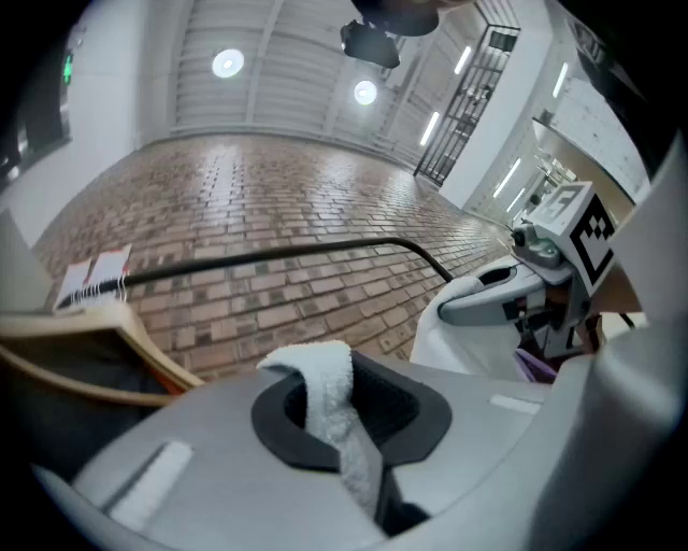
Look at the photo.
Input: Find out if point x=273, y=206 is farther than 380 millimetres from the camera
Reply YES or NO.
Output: YES
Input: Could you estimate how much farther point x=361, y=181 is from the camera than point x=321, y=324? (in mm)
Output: 1076 millimetres
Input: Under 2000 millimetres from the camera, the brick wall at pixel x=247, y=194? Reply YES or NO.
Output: YES
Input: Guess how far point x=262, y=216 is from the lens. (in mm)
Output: 697 millimetres
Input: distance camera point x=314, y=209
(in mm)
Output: 866 millimetres
